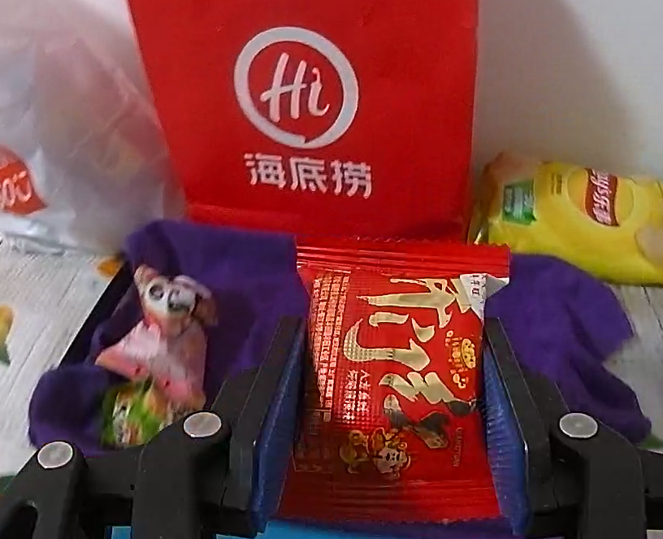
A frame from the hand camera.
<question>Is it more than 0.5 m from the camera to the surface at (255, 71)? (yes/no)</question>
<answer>No</answer>
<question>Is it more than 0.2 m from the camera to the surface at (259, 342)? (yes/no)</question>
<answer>Yes</answer>
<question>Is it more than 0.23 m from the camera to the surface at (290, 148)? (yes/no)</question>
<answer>Yes</answer>
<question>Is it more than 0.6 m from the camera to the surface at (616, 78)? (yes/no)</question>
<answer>No</answer>
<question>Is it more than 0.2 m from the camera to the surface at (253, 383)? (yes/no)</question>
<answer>No</answer>
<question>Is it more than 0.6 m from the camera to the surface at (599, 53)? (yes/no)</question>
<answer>No</answer>
